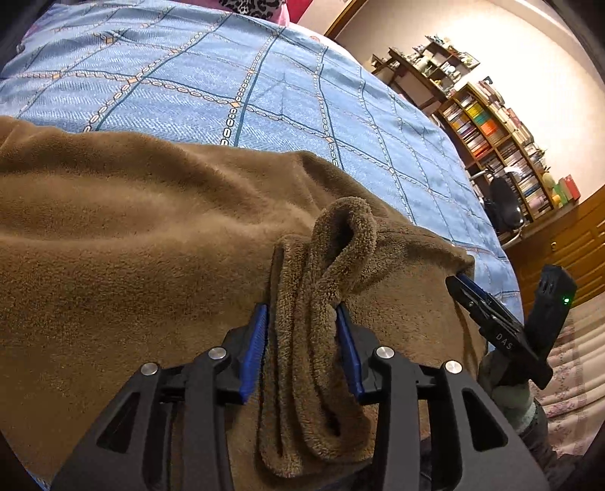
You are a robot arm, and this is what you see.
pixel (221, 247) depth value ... 11.7 cm
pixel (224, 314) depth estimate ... 11.1 cm
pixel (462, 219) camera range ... 48.0 cm
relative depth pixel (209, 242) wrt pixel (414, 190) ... -26.6 cm
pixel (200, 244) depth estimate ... 11.2 cm
